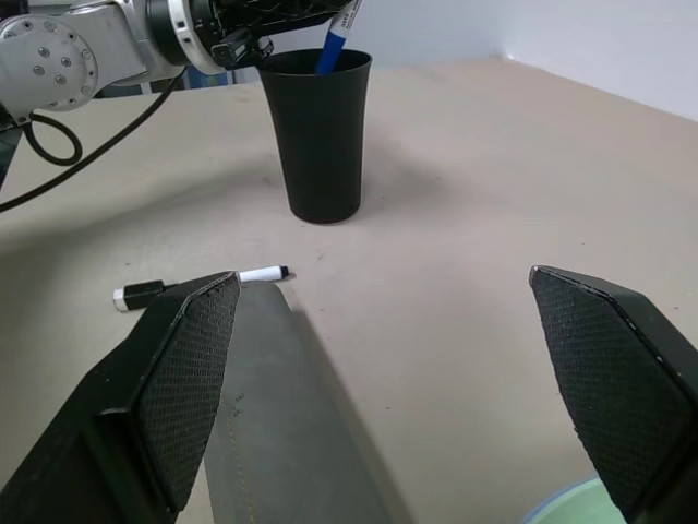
Along the viewing direction, how far away is pixel (229, 197)? (Unit: millimetres) -> about 384 mm
What's the z-distance of pixel (63, 31) from the camera? (Unit: millimetres) -> about 274 mm
please estimate depth for pixel (254, 56)
(Unit: millimetres) -> about 298 mm
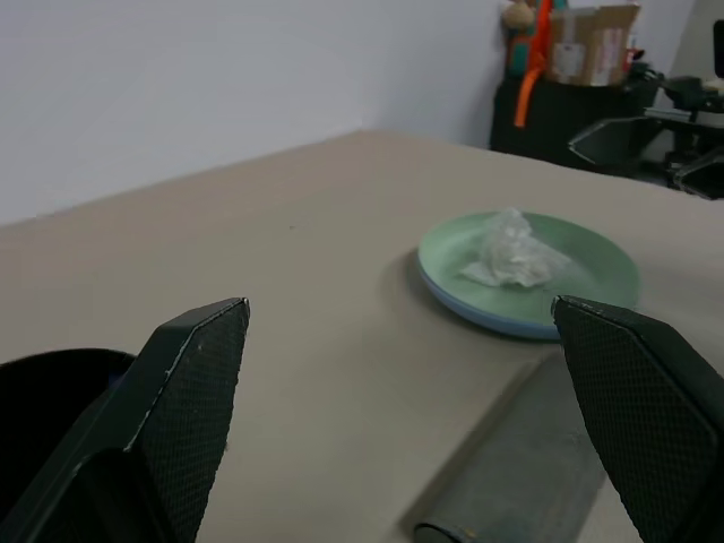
Along the viewing direction, how far away is pixel (364, 264)? (Unit: millimetres) -> about 439 mm
What's the z-distance of pixel (511, 327) from the camera? (Unit: millimetres) -> about 327 mm
please estimate depth for pixel (391, 339)
(Unit: millimetres) -> about 338 mm
